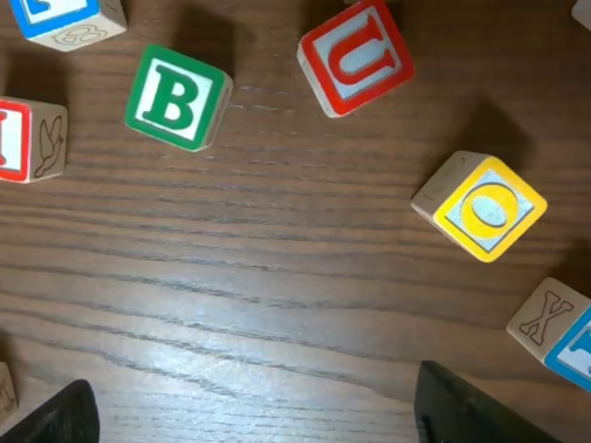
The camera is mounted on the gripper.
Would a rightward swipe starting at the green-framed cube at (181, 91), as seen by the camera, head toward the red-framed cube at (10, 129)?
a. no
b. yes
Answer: a
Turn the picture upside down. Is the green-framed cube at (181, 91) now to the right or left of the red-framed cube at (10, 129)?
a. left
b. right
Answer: a
